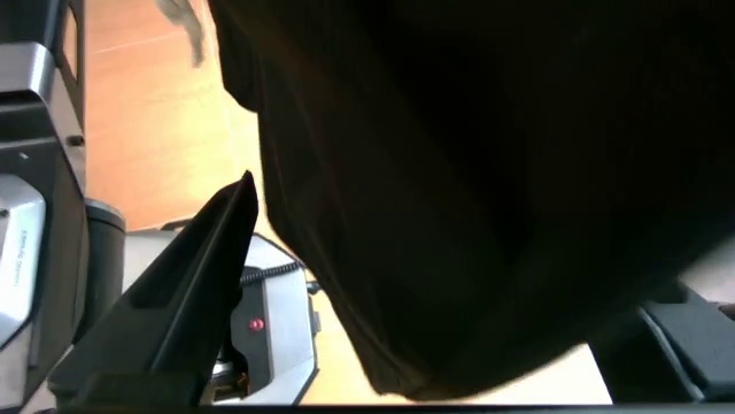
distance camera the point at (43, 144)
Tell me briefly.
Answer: About 32 centimeters from the camera.
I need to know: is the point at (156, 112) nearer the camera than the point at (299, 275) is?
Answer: No
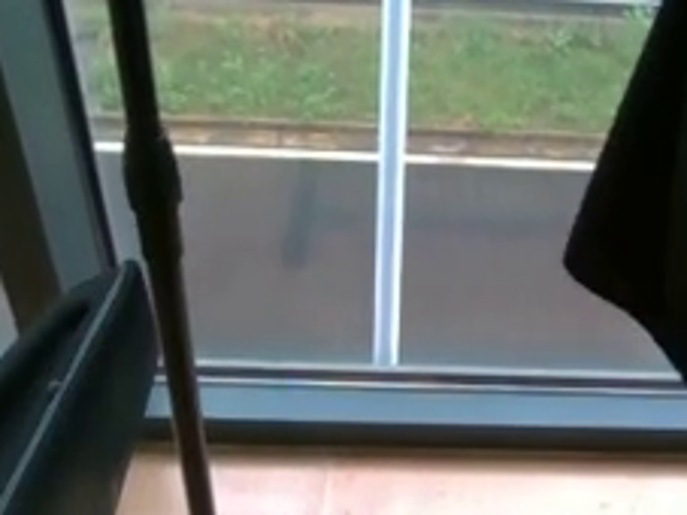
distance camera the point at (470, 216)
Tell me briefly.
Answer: About 134 centimeters from the camera.
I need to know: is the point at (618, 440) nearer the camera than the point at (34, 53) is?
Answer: No
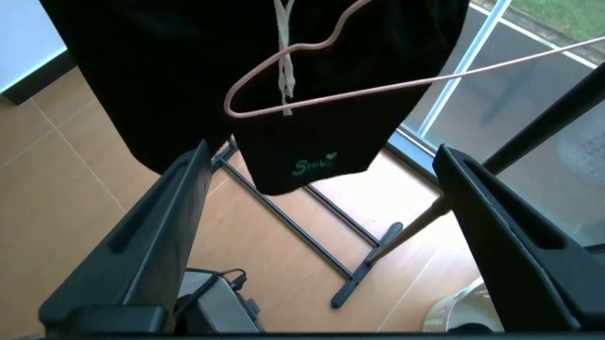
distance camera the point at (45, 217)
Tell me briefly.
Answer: About 128 centimeters from the camera.
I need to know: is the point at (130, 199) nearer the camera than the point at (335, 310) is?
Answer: No
